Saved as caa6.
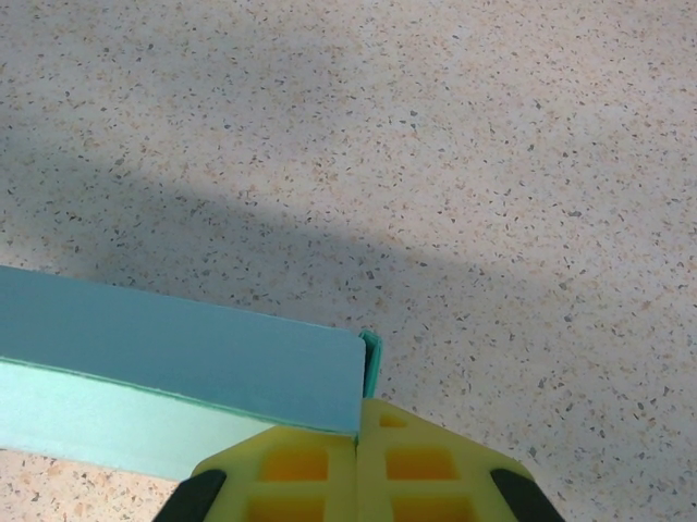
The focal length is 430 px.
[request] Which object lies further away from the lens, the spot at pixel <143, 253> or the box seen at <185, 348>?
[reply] The spot at pixel <143, 253>
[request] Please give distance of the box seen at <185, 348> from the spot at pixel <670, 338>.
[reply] 23.5 centimetres
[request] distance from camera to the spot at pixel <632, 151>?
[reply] 25.2 centimetres
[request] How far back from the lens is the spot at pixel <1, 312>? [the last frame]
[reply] 8.4 centimetres
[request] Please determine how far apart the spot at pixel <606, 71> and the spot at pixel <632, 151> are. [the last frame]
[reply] 6.1 centimetres
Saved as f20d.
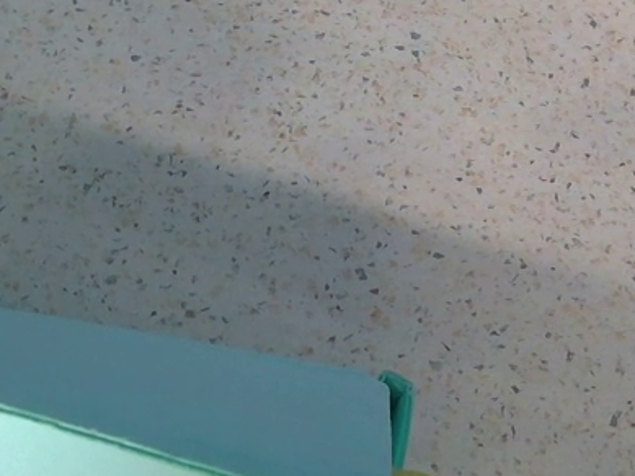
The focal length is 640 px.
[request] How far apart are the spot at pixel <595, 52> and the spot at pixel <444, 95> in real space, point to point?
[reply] 7.0 centimetres
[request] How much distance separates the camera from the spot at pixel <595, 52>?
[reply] 26.1 centimetres
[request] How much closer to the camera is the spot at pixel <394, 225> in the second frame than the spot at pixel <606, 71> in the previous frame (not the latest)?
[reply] 4.3 centimetres
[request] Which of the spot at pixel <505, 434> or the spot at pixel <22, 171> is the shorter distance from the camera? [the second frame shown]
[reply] The spot at pixel <505, 434>
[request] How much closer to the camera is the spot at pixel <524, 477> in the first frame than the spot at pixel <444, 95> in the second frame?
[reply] 18.9 centimetres
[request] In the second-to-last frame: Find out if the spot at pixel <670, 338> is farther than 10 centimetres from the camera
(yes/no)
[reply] Yes
